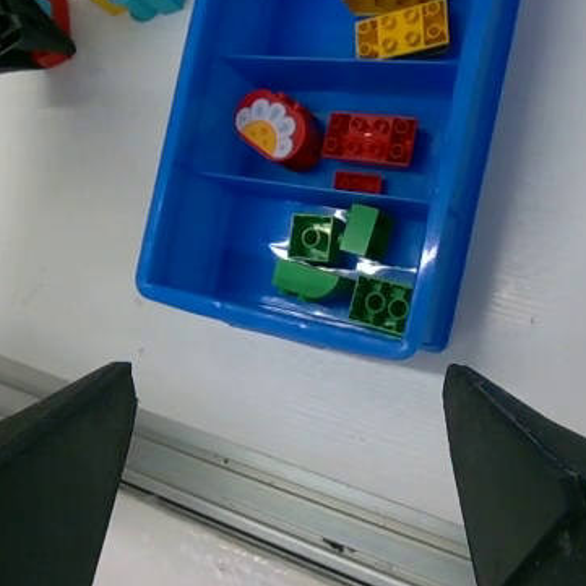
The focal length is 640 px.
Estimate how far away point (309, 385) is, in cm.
45.5
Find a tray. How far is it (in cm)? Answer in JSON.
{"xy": [270, 26], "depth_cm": 48.2}
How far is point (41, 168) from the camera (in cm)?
59.1
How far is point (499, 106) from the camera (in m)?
0.408
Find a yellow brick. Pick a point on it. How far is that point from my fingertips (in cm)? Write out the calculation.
Where the fingertips would meet: pixel (286, 379), depth ≈ 14.9 cm
Yellow brick: pixel (414, 30), depth ≈ 41.6 cm
Ahead = object depth − fingertip depth = 41.6 − 14.9 = 26.7 cm
Right of the fingertips ≈ 7.4 cm
Down from the fingertips ≈ -19.4 cm
Distance = √(ahead² + right² + down²) = √(26.7² + 7.4² + (-19.4)²) = 33.8 cm
